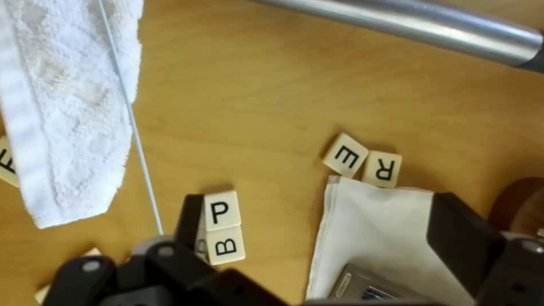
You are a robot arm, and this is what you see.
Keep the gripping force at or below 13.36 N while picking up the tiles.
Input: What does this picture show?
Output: It shows letter tiles, white cloths and a few other items on a wooden surface, with a black gripper at the bottom edge.
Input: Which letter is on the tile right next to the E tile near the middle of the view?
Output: R
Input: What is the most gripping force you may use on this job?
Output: I may use at most 13.36 N.
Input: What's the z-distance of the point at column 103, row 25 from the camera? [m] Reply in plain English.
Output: About 0.173 m.
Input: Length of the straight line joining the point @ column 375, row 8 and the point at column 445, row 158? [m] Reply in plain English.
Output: I'd say 0.097 m.
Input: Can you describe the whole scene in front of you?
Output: I'm looking down at a light wooden surface with several cream letter tiles on it, including P, B, E and R. A white towel lies at the left with a thin pale rod or cord across it, and a smooth white cloth lies at the lower right with a grey device on it. A silver metal tube with a dark end is at the top right, a brown rounded object is at the right edge, and my black gripper shows along the bottom.
